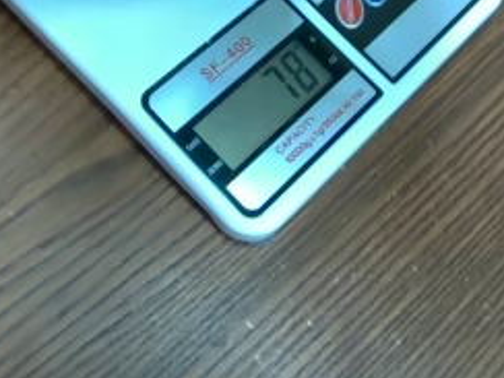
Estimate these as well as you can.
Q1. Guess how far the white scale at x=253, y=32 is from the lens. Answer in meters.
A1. About 0.239 meters

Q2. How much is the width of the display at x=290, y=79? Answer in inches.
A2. About 0.8 inches

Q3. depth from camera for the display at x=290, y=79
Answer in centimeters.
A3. About 23.5 centimeters

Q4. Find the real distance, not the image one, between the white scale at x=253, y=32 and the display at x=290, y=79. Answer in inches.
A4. About 0.9 inches

